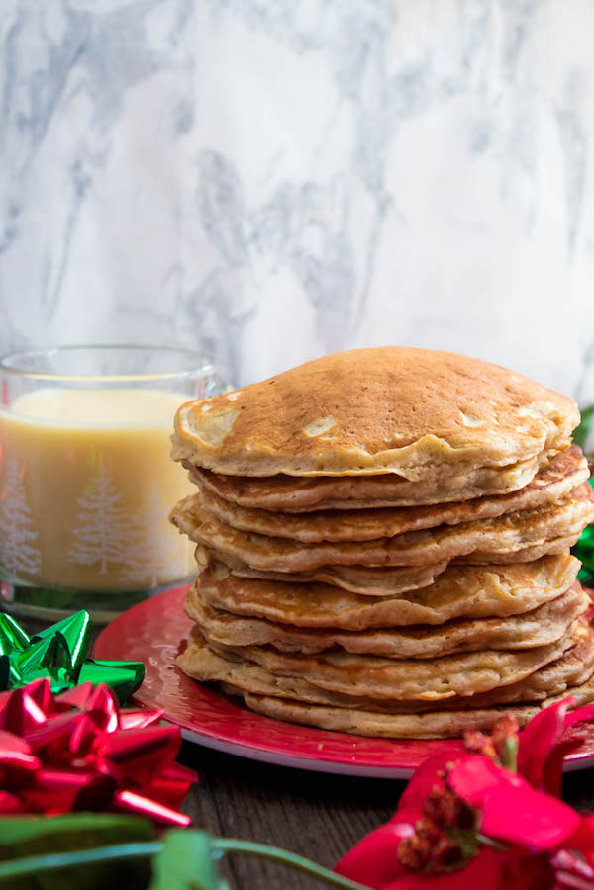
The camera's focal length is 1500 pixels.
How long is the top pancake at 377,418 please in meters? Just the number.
0.135
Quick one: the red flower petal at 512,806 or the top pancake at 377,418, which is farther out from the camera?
top pancake
